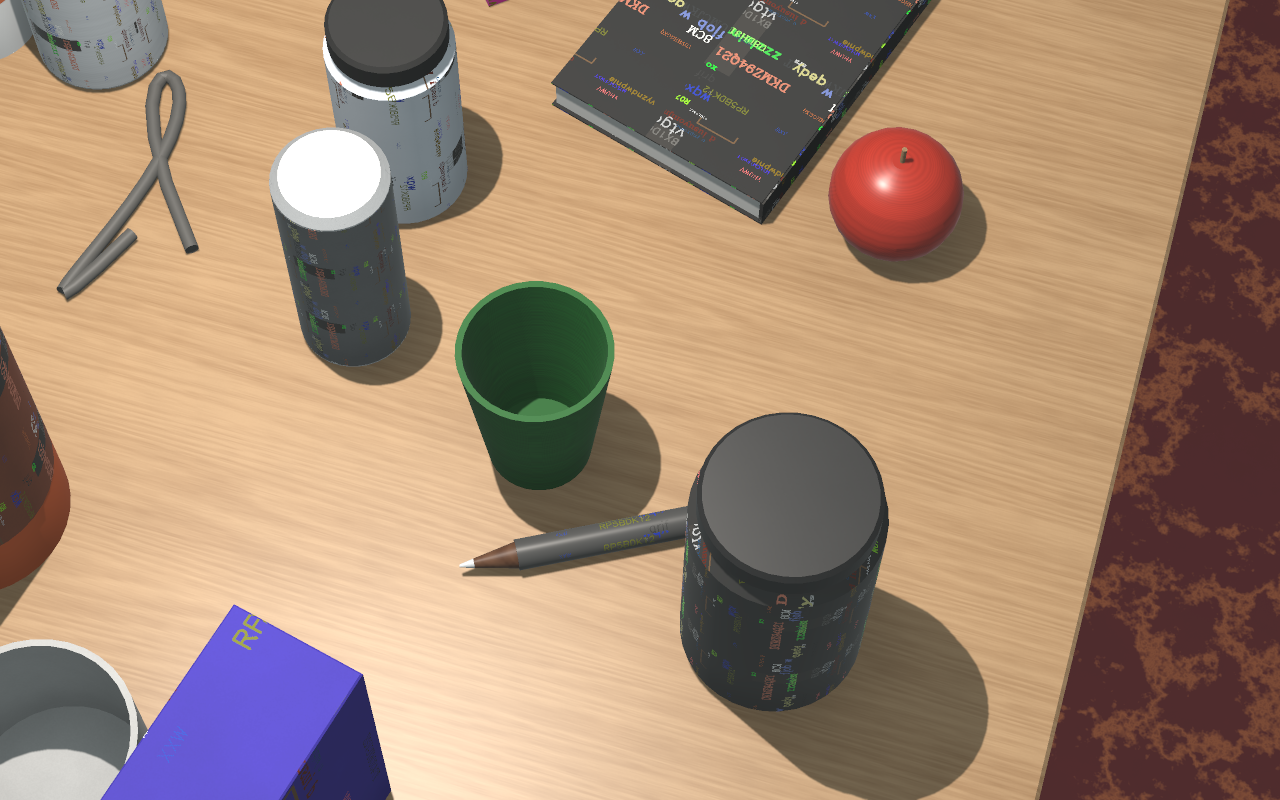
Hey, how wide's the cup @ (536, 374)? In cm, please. 6.7 cm.
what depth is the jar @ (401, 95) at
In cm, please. 112.9 cm.
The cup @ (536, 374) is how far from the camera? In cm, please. 116.8 cm.
